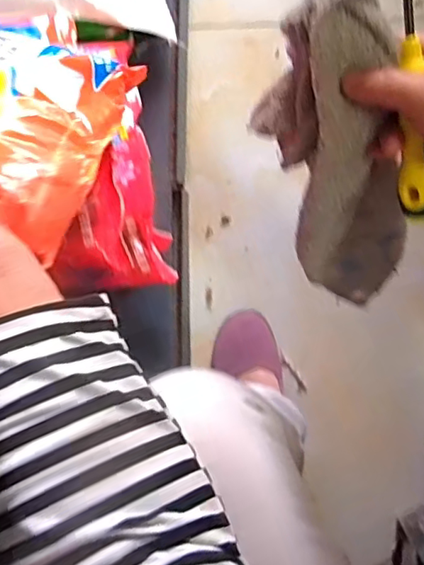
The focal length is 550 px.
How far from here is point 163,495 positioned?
313 millimetres

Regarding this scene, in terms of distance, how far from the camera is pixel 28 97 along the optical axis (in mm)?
418

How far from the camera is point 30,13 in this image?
0.566 meters

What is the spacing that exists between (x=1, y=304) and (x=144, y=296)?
12.67 inches

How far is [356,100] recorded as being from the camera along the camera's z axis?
30.3 centimetres

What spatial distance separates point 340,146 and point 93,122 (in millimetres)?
230

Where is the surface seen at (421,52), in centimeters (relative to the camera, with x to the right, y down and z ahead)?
(12.3, -13.4, 29.5)

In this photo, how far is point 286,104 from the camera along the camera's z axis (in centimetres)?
34.1

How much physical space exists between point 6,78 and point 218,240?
1.421ft

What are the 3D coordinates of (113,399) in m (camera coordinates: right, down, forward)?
(-0.048, 0.056, 0.304)

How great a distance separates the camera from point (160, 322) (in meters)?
0.636

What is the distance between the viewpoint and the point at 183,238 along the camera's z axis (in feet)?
2.196

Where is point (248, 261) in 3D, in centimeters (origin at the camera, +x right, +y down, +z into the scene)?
(5.4, -3.4, 78.5)

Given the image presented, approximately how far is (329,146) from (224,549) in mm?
221

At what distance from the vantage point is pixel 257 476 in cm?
36.4

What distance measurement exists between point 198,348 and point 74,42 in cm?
42.4

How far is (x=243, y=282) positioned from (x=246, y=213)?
0.319 ft

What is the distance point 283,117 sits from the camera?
1.139 ft
